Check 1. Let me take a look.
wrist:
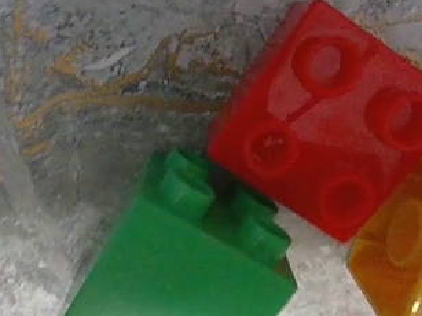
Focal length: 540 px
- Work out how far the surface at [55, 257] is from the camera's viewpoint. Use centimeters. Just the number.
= 12.2
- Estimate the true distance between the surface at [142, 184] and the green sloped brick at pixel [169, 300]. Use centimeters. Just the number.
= 2.1
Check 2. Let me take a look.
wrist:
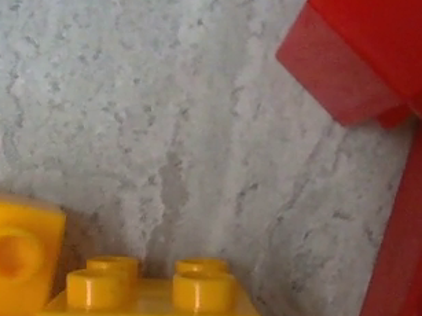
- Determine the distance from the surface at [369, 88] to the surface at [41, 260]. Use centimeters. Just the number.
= 5.8
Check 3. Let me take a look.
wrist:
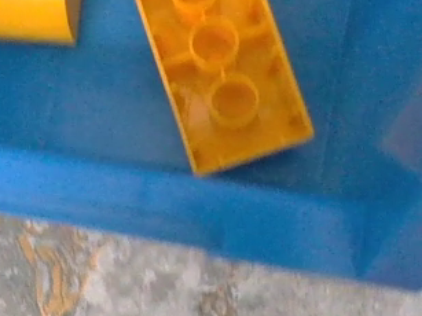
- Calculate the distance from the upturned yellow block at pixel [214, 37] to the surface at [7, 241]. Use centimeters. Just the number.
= 8.9
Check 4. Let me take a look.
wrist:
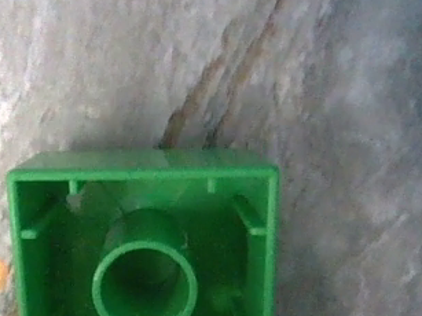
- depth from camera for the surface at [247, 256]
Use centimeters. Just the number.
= 7.5
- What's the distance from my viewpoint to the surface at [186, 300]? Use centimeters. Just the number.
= 6.6
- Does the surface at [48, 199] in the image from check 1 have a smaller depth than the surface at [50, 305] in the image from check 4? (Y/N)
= N
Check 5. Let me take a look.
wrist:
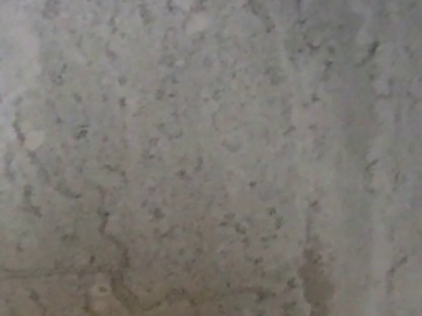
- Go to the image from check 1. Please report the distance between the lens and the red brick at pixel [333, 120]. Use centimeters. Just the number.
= 9.4
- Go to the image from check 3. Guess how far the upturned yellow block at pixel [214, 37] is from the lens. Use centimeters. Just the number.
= 14.5
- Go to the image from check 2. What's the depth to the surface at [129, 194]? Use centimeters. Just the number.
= 10.3
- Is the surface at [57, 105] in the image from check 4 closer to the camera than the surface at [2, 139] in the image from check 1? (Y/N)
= Y
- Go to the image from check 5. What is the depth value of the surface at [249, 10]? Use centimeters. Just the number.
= 8.3
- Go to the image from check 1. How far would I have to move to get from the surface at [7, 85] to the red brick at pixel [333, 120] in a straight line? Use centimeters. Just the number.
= 6.6
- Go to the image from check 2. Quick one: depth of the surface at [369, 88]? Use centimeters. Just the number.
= 8.1
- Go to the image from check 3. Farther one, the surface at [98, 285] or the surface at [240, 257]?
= surface at [98, 285]
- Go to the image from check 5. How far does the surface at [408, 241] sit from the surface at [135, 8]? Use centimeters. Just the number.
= 5.9
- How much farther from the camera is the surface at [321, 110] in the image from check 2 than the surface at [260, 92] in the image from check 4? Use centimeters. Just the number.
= 2.1
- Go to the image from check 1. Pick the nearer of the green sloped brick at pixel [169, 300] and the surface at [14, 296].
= green sloped brick at pixel [169, 300]
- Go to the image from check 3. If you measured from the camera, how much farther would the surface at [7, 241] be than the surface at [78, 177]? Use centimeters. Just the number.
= 5.3
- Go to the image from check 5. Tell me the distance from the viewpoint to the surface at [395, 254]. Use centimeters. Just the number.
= 9.5
